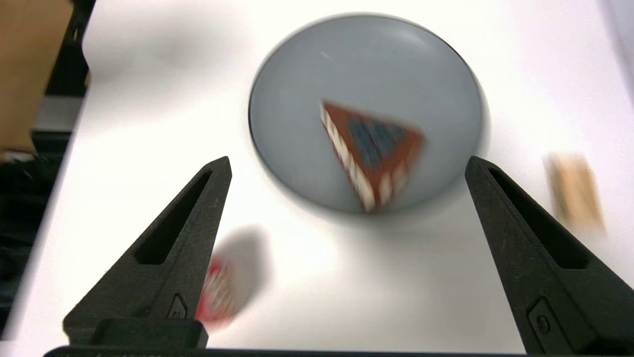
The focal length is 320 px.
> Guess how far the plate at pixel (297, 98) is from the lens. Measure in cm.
34 centimetres
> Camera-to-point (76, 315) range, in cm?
6 centimetres
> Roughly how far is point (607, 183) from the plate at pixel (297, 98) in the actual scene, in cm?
35 centimetres
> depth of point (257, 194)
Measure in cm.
32 centimetres
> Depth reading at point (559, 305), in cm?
8 centimetres
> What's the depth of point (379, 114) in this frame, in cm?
34 centimetres
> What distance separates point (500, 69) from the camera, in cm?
39 centimetres
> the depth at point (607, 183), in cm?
35 centimetres
